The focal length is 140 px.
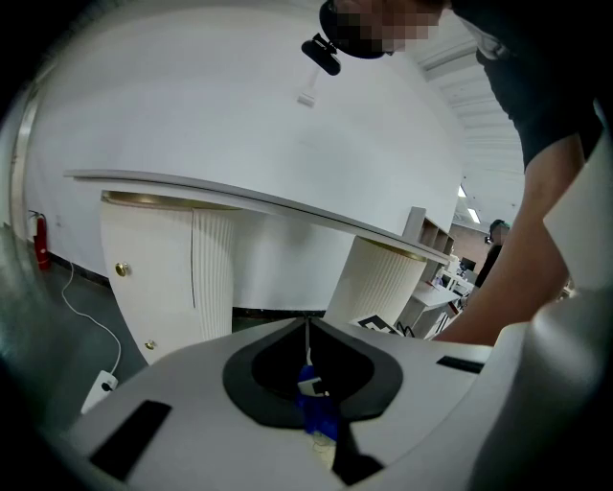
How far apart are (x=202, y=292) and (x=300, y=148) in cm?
72.2

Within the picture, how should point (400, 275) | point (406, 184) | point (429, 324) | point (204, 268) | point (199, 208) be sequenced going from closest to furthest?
point (199, 208) < point (204, 268) < point (400, 275) < point (406, 184) < point (429, 324)

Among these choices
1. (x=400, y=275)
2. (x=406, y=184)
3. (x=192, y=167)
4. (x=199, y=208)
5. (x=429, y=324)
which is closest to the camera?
(x=199, y=208)

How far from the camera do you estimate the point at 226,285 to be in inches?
14.59

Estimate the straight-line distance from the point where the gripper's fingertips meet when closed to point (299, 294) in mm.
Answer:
842

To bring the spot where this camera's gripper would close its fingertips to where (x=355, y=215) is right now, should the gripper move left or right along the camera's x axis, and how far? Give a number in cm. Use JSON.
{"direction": "right", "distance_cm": 29.9}

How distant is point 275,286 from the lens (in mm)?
838

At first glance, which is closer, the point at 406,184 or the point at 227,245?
the point at 227,245

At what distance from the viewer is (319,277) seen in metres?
0.913

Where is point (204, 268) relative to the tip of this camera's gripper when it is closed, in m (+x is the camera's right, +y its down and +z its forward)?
(-0.225, -0.008, 0.164)

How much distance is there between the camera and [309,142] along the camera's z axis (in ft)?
2.083

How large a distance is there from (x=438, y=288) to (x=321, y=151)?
185.8 cm

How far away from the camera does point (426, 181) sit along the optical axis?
0.935 m

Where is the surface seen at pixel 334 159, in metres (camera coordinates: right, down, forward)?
(0.158, -0.475, 0.698)

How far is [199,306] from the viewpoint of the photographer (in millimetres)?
288

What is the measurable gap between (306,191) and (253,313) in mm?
796

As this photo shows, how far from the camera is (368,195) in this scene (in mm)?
821

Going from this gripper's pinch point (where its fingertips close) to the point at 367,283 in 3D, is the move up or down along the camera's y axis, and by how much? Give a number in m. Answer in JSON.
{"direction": "down", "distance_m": 0.066}

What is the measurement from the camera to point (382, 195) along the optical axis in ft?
2.789

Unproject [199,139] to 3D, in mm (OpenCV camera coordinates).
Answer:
(-485, -499, 483)

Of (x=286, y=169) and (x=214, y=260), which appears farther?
(x=286, y=169)

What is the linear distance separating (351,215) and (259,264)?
1.990ft

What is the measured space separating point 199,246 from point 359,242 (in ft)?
1.542

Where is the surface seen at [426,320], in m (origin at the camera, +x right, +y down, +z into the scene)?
(1.230, 0.739, 1.118)

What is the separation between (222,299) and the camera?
36.8 cm

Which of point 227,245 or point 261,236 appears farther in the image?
point 261,236

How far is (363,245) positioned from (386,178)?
0.652 meters
